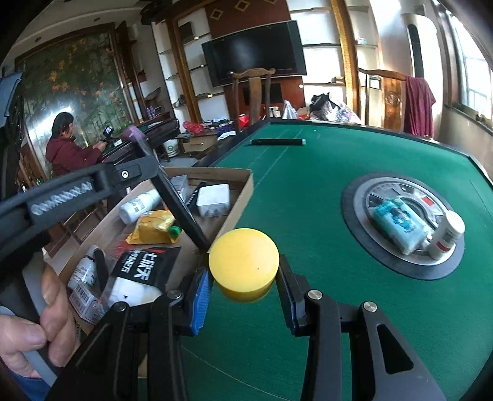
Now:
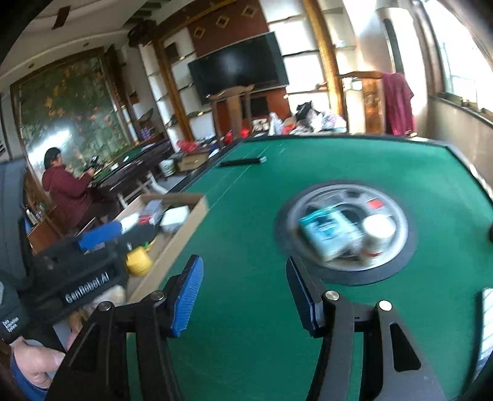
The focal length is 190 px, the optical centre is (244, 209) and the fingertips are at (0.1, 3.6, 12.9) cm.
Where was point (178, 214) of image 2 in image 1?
[218, 193]
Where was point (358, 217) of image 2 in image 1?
[419, 213]
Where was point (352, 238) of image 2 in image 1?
[425, 232]
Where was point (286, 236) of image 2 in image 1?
[357, 224]
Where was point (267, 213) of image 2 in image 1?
[324, 198]
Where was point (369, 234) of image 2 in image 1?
[450, 228]
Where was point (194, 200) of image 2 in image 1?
[240, 176]
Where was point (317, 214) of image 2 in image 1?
[390, 205]
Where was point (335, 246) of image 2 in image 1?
[414, 239]
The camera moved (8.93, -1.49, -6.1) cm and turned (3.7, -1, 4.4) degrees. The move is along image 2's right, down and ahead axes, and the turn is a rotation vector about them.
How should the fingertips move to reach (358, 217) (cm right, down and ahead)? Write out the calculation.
In image 1: (419, 213)
Lens distortion: too large to triangulate
Estimated depth ≈ 25.0 cm
Right of the camera ≈ 17.3 cm
Down from the camera ≈ 1.3 cm
Offset = (right, down, depth) − fingertips = (17.3, 1.3, 25.0) − (0.1, 3.6, 12.9) = (17.2, -2.3, 12.1) cm
Between the fingers? no
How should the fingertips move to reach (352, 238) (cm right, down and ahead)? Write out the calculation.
In image 1: (425, 232)
Lens distortion: too large to triangulate
Estimated depth ≈ 20.1 cm
Right of the camera ≈ 13.0 cm
Down from the camera ≈ 3.5 cm
Offset = (right, down, depth) − fingertips = (13.0, 3.5, 20.1) − (0.1, 3.6, 12.9) = (12.9, -0.1, 7.2) cm
Between the fingers? no
